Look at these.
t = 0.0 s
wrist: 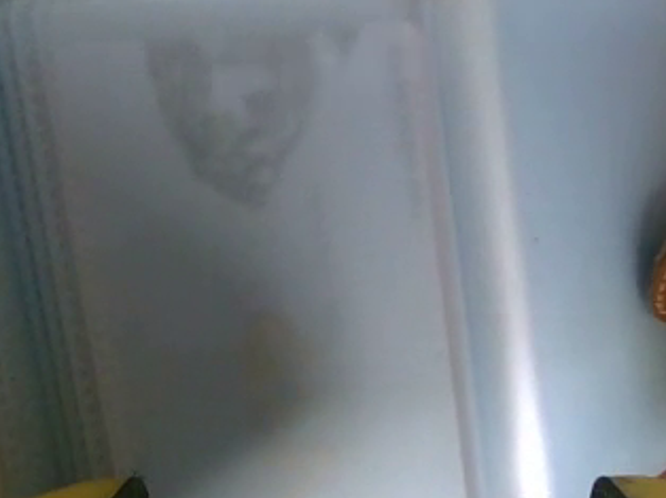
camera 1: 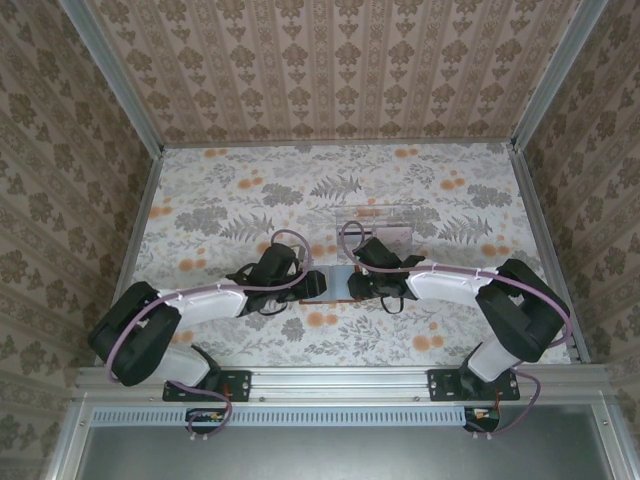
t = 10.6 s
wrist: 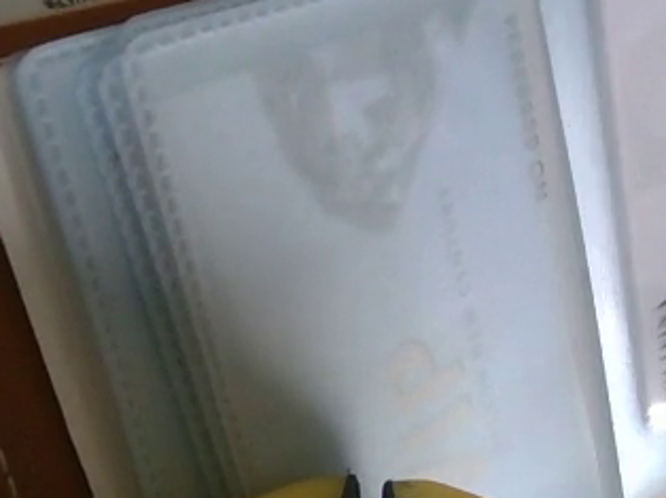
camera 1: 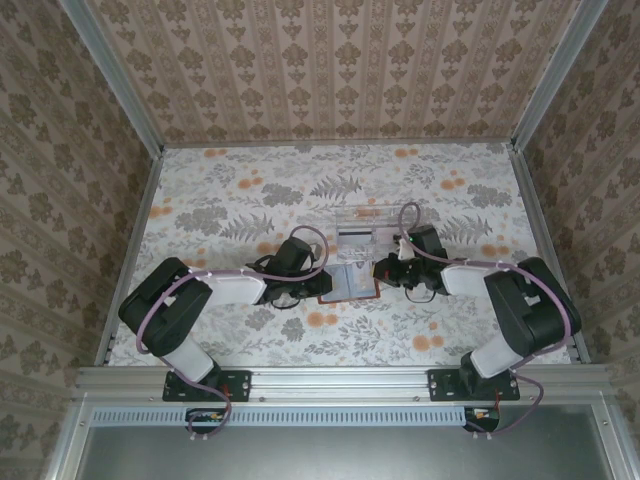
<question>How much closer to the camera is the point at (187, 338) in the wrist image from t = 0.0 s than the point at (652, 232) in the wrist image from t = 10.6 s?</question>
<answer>2.7 cm.</answer>
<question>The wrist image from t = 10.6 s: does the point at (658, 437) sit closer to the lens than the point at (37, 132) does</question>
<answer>No.</answer>
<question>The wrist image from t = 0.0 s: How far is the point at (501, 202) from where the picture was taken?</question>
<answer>Roughly 12.7 cm.</answer>
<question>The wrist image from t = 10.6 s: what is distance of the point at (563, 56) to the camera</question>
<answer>Roughly 11.3 cm.</answer>
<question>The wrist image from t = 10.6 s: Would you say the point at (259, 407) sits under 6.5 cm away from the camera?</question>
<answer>No.</answer>
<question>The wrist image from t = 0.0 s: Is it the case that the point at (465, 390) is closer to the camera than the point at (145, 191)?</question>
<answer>No.</answer>
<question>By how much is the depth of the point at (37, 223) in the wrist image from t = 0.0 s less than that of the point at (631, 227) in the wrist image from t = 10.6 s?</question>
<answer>3.4 cm.</answer>
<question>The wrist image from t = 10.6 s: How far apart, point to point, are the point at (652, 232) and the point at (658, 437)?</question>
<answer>Roughly 3.4 cm.</answer>
